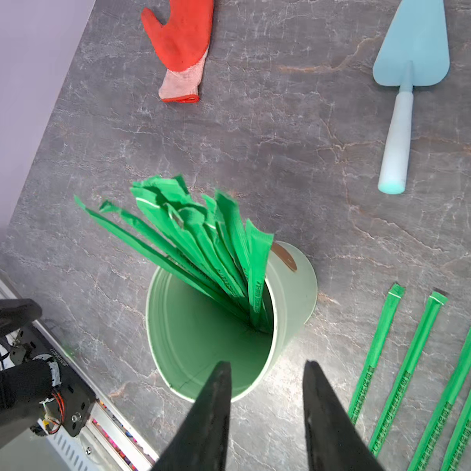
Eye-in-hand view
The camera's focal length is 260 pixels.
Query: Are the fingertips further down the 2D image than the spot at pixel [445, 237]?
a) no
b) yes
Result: b
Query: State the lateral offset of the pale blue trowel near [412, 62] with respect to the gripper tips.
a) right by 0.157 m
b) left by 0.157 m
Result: a
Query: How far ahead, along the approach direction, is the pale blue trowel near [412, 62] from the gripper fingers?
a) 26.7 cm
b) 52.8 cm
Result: a
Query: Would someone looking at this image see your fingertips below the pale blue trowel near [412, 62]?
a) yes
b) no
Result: a
